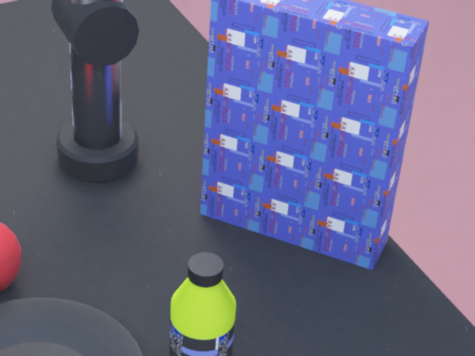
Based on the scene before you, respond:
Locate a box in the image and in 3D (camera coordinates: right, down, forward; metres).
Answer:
(309, 120), at (0.071, -0.057, 1.066)

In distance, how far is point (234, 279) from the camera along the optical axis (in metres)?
1.119

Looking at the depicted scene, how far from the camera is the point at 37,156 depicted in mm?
1264

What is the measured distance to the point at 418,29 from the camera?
0.998 metres

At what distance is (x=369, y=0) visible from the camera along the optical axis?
352.0 cm

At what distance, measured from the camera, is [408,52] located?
3.212 ft

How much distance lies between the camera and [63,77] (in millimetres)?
1400

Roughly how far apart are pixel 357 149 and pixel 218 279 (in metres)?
0.234

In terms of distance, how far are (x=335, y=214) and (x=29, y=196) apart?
0.345 meters

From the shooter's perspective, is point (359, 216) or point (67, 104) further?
point (67, 104)

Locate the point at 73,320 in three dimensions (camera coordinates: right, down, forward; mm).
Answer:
(-158, 137, 1040)

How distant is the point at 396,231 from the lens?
2605mm

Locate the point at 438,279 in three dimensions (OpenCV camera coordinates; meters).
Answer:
(0.461, 0.232, 2.477)

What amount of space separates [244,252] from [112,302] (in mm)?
158

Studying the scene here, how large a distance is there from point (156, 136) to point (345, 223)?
299 millimetres

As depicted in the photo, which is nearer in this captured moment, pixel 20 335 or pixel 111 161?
pixel 20 335

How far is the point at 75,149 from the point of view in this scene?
4.005ft
